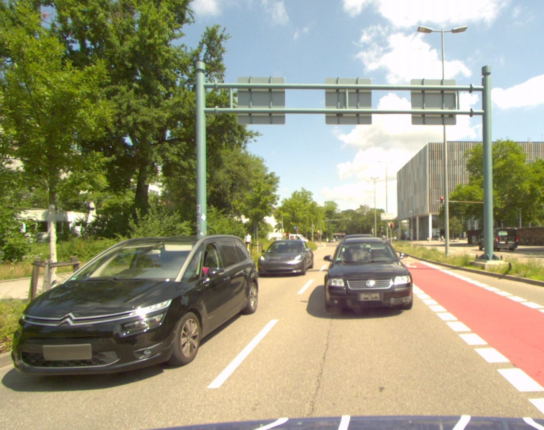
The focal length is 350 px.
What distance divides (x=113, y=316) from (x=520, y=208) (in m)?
63.8

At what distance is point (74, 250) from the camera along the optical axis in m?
19.3

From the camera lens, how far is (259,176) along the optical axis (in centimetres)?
4397

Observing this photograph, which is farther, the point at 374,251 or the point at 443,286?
the point at 443,286

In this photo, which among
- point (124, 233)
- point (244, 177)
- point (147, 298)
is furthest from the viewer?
point (244, 177)

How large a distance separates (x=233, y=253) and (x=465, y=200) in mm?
49071

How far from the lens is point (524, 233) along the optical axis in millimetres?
39432

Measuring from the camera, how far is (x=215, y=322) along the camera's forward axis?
5522 mm

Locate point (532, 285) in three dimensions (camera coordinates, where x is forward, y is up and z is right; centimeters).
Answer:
(815, -186, 693)

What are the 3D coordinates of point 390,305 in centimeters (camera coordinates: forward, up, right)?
(587, -159, 210)

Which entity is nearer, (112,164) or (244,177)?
(112,164)

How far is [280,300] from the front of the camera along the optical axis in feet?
30.5

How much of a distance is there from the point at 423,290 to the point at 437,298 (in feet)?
4.81

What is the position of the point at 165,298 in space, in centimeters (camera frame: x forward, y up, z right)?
(453, -101, -121)

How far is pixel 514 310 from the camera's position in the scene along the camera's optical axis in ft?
20.3

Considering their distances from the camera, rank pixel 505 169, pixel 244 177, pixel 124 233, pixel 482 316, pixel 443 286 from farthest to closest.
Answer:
pixel 505 169 → pixel 244 177 → pixel 124 233 → pixel 443 286 → pixel 482 316

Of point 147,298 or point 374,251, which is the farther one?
point 374,251

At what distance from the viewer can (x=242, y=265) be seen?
741cm

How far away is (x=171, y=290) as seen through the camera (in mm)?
4753

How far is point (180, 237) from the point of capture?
25.2 m

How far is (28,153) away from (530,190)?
51135mm

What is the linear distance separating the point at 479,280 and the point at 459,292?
246cm

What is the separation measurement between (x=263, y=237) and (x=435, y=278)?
3744 centimetres
